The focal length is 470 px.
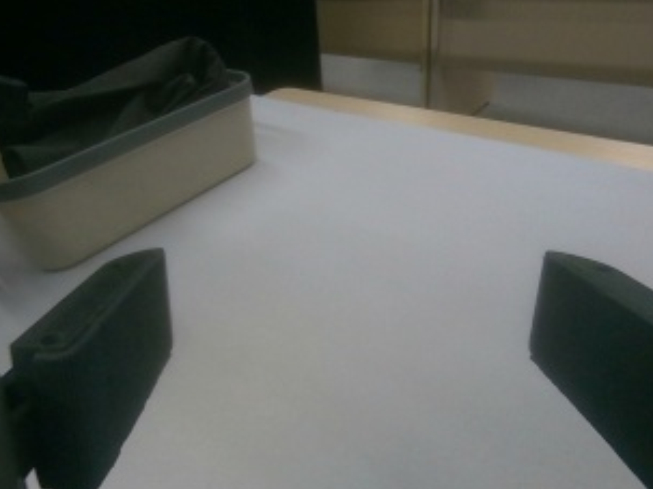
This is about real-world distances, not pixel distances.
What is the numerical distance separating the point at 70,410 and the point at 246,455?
19.1 centimetres

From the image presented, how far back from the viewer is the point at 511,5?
1.518 m

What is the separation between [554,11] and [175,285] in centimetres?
154.9

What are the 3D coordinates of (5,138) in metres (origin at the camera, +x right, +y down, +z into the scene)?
(-0.261, -0.086, 0.366)

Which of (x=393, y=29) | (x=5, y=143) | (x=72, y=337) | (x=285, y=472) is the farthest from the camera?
(x=393, y=29)

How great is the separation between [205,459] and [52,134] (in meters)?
0.300

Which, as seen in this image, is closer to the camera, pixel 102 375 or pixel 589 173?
pixel 102 375

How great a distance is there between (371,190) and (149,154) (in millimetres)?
200

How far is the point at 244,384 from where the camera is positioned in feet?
0.890

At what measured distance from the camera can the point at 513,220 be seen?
1.242 ft

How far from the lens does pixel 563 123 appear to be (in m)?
2.093

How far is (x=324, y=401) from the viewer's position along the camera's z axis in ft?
0.847

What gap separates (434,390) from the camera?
258mm

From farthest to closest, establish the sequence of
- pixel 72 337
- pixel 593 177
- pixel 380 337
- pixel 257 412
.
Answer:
pixel 593 177, pixel 380 337, pixel 257 412, pixel 72 337

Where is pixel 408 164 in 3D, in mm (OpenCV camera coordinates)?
(81, -80, 471)

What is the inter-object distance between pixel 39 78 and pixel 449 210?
0.820 m

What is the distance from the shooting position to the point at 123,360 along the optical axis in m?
0.077

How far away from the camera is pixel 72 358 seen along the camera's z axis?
0.206ft

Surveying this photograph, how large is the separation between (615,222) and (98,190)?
0.406 meters

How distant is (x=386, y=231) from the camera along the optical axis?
0.382m

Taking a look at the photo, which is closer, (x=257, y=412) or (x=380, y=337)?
(x=257, y=412)

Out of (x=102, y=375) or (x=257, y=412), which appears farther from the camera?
(x=257, y=412)

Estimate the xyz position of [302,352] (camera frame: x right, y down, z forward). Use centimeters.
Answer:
(-1.5, 6.6, 28.8)
